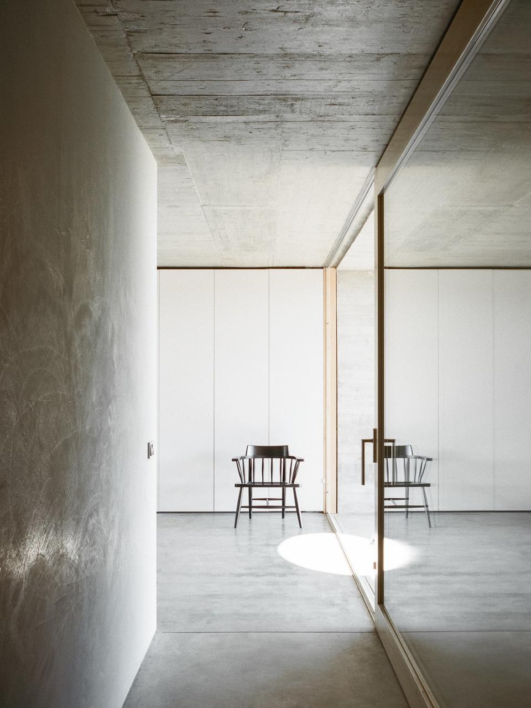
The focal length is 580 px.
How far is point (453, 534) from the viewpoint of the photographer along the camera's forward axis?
1926 mm

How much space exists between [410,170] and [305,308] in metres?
4.00

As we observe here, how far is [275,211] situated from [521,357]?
10.6 feet

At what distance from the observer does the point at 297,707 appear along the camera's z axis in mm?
2506

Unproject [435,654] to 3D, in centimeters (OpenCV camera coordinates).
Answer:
(64, 113, 217)

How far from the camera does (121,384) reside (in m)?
2.48

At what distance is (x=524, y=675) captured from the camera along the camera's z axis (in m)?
1.33

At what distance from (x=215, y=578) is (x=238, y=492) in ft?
7.64

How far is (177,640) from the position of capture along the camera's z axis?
3150mm

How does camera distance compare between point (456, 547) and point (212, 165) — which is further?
point (212, 165)

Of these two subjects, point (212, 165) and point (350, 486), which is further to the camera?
point (350, 486)

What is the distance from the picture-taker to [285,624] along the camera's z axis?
11.0 ft

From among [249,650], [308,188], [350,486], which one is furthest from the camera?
[350,486]

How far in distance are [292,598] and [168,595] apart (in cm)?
82

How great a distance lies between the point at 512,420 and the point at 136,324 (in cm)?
186

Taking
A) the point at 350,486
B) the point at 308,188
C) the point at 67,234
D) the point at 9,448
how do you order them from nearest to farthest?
the point at 9,448, the point at 67,234, the point at 308,188, the point at 350,486

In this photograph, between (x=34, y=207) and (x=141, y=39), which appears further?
(x=141, y=39)

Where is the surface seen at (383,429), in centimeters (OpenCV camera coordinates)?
(65, 41, 317)

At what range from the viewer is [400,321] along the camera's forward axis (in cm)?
275

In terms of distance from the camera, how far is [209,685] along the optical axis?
268 cm

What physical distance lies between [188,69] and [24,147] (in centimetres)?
117

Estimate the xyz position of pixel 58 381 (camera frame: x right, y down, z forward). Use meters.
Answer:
(-0.60, 0.08, 1.69)

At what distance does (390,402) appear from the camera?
10.0 ft
